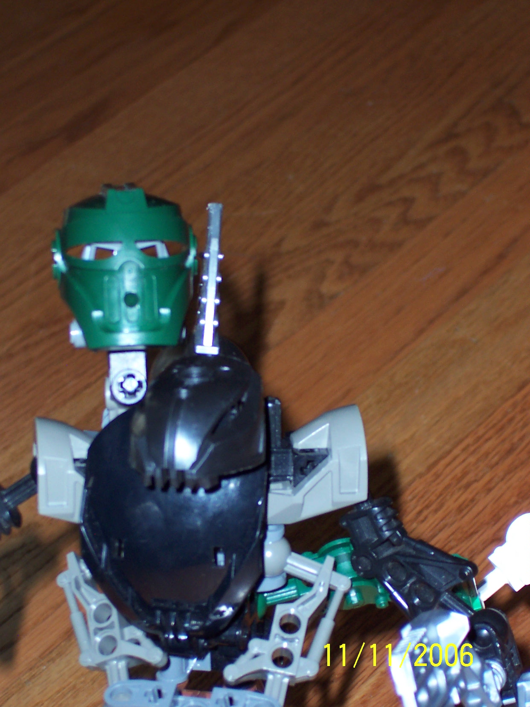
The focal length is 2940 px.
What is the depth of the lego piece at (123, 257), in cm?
63.2
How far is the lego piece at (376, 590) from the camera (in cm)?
73.0
